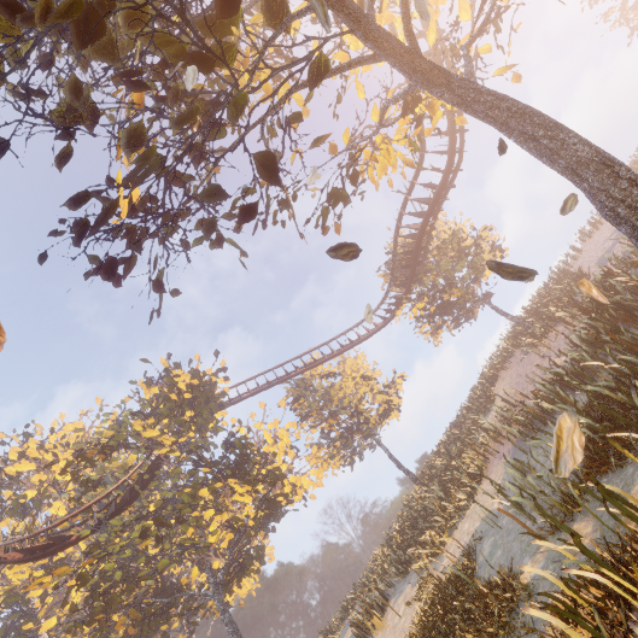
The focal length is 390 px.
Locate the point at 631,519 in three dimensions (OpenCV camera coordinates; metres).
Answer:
(4.22, 2.69, 5.35)

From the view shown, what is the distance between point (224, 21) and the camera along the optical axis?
3889mm

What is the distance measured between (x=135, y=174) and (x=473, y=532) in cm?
1470

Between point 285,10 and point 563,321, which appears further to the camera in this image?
point 563,321

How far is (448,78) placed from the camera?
489 centimetres

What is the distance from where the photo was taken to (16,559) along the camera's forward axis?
19.8 m

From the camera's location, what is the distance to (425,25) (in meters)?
16.6

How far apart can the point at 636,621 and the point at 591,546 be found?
2000 mm

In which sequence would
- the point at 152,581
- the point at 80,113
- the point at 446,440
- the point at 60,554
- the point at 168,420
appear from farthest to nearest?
the point at 60,554
the point at 446,440
the point at 168,420
the point at 152,581
the point at 80,113

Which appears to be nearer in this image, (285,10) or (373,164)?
(285,10)

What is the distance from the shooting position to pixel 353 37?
909 centimetres

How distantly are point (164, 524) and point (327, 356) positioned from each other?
60.9ft

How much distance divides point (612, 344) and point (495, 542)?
20.1 ft

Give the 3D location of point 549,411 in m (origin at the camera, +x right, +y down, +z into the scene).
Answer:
(7.67, 3.07, 13.05)

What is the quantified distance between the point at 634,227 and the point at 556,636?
531cm

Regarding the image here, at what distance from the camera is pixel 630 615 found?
15.2 feet

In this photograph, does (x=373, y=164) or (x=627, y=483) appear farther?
(x=373, y=164)

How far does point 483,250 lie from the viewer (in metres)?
25.2

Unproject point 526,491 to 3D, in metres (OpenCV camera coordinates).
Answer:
(5.31, 4.40, 10.09)

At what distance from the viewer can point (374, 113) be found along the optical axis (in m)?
8.78

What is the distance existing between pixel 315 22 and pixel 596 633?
12.5 m

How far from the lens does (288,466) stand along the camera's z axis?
76.1 ft

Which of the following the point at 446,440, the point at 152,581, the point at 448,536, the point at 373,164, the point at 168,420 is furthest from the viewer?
the point at 446,440
